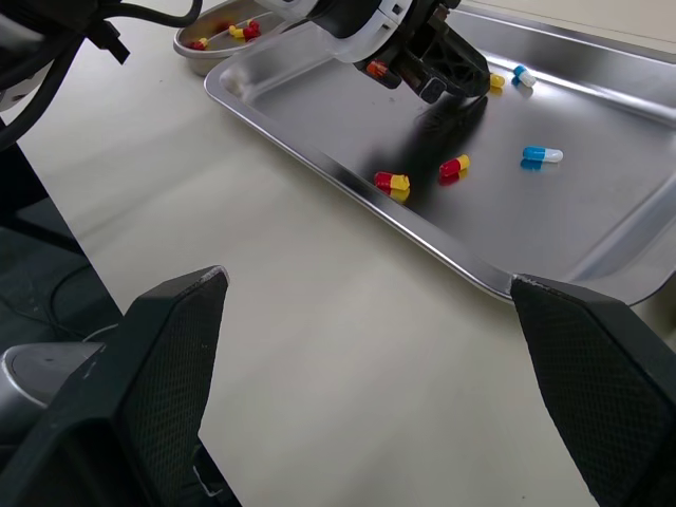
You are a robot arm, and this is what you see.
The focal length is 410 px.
camera-to-pixel (621, 449) distance:
64 mm
farthest of pixel (135, 207) and pixel (543, 228):
pixel (135, 207)
measured depth of pixel (370, 32):
217 mm
range to pixel (146, 355):
61 mm
sensor-to-pixel (242, 221) distance:
236 mm
pixel (277, 153) range from camera:
275 mm
pixel (543, 228) → pixel (277, 153) length:
169 mm
